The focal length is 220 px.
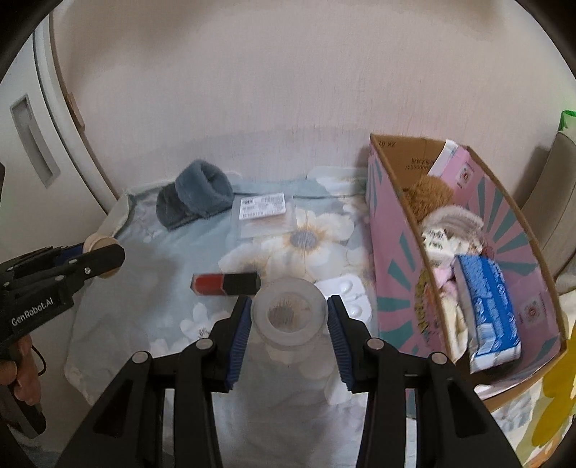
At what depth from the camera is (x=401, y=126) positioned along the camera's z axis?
0.248 meters

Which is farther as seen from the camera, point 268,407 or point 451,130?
point 451,130

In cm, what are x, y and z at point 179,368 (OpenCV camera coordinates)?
(-3.8, 4.3, 6.3)

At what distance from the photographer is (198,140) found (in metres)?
0.291

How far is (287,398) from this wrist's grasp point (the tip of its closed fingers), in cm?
11.6

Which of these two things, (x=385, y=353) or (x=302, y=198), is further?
(x=302, y=198)

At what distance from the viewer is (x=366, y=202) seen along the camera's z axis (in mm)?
293

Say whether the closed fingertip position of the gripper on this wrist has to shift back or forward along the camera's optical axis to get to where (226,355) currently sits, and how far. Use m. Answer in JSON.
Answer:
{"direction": "back", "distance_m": 0.055}

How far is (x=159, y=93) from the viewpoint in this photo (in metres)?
0.227

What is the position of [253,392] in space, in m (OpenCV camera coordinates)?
(-0.033, 0.143, 0.179)

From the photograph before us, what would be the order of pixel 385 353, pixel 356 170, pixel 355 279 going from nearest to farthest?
pixel 385 353 < pixel 355 279 < pixel 356 170

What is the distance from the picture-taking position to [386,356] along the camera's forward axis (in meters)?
0.069

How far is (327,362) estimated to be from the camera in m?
0.190

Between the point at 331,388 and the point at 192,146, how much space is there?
36.6cm

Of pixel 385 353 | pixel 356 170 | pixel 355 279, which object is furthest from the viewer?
pixel 356 170

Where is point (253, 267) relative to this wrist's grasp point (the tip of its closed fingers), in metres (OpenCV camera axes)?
(-0.042, -0.010, 0.134)

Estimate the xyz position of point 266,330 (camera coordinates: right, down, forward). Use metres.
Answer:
(-0.012, 0.049, 0.121)

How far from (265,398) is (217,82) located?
37.4cm

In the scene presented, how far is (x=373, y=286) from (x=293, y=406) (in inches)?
5.85

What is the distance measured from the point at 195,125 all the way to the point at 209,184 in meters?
0.097

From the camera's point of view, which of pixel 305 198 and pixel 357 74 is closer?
pixel 357 74

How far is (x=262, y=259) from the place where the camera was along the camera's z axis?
0.886 feet

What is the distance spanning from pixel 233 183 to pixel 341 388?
318 millimetres

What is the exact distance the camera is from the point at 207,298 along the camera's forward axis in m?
0.245

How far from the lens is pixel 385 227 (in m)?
0.202

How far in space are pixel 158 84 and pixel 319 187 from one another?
29.5 cm

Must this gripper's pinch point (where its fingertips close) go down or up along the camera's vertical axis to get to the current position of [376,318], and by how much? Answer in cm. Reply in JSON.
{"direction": "down", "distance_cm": 3.8}
